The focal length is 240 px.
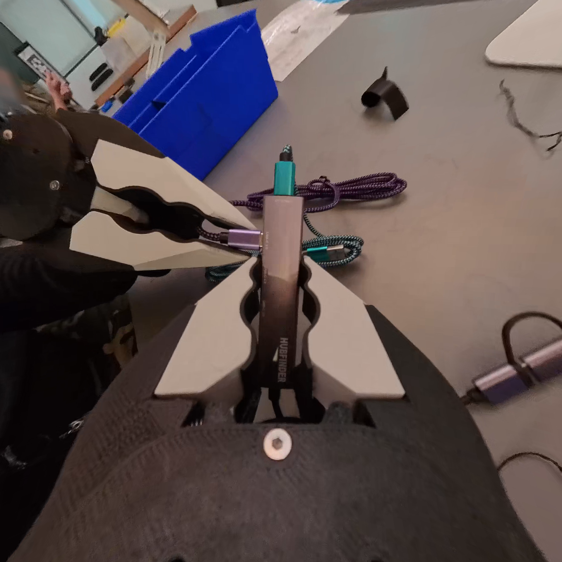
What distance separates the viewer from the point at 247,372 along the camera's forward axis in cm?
7.0

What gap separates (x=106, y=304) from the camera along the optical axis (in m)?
0.391

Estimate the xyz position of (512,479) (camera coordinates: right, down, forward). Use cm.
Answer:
(11.1, 9.5, 11.3)

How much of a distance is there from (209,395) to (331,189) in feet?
0.703

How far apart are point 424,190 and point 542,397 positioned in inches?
6.26

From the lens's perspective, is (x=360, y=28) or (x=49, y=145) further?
(x=360, y=28)

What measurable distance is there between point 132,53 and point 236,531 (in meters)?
2.089

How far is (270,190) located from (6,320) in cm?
34.3

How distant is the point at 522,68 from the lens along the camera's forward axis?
213 millimetres

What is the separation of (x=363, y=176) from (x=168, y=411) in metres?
0.254

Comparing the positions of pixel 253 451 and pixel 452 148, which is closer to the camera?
pixel 253 451

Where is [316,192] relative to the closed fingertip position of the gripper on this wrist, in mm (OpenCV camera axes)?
(36, -76, 89)

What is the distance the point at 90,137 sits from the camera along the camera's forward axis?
0.134 metres

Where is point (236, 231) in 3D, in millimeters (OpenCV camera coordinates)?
(-24, -27, 128)

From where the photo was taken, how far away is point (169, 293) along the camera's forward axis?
11.58 inches

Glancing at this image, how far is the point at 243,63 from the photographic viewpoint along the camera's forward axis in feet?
1.093

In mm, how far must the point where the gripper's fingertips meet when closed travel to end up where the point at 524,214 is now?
168

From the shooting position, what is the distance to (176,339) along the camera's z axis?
0.257ft

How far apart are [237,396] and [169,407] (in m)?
0.020

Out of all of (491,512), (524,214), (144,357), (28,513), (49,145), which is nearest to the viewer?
(491,512)

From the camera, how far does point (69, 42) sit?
3205mm

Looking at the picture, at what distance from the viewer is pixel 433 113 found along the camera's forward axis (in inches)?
9.22

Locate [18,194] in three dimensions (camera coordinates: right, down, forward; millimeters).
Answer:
(-150, -49, 135)

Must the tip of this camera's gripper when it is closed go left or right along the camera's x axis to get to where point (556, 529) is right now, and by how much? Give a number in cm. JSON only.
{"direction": "right", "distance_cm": 11.8}

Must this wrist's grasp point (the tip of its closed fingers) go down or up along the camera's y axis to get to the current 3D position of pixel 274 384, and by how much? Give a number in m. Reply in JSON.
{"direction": "down", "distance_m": 0.069}

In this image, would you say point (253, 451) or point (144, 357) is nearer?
point (253, 451)

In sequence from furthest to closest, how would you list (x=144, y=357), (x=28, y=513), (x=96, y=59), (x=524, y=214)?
(x=96, y=59)
(x=28, y=513)
(x=524, y=214)
(x=144, y=357)
